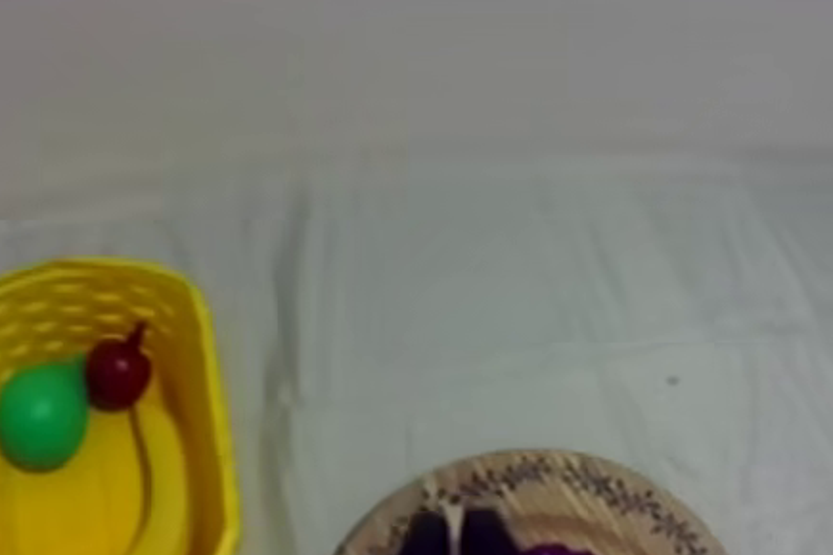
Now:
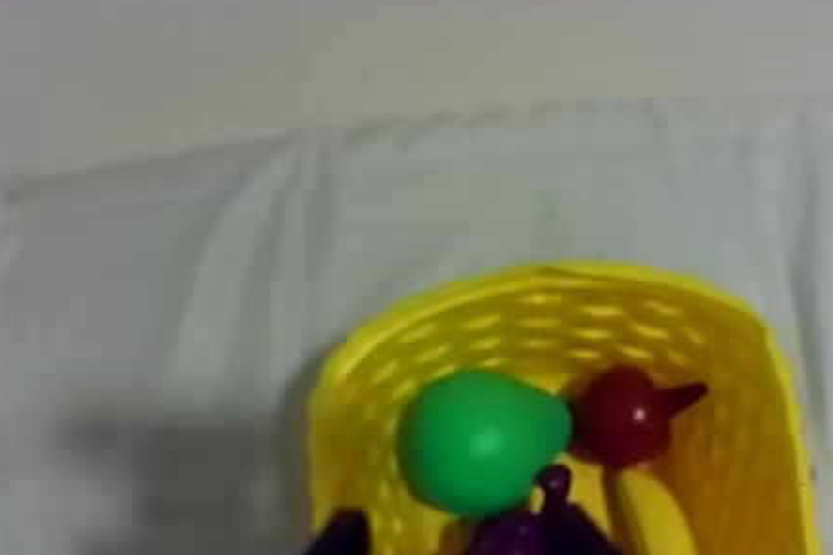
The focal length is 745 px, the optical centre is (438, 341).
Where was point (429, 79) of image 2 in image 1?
[33, 166]
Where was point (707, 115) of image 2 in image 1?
[230, 178]
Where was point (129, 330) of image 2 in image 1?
out of view
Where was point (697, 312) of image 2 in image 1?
[162, 289]
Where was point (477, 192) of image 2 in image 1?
[61, 244]
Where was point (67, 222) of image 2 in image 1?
out of view
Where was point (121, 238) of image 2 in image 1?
out of view
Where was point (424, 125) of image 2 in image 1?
[32, 201]
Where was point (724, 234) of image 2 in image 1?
[230, 258]
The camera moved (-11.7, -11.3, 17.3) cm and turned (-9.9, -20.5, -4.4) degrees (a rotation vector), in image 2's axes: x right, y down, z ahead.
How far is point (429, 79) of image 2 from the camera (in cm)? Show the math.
In image 1: (33, 166)
Lens distortion: too large to triangulate
Depth ≈ 43.9 cm
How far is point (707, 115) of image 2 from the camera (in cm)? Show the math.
In image 1: (230, 178)
Lens distortion: too large to triangulate
Depth ≈ 44.6 cm
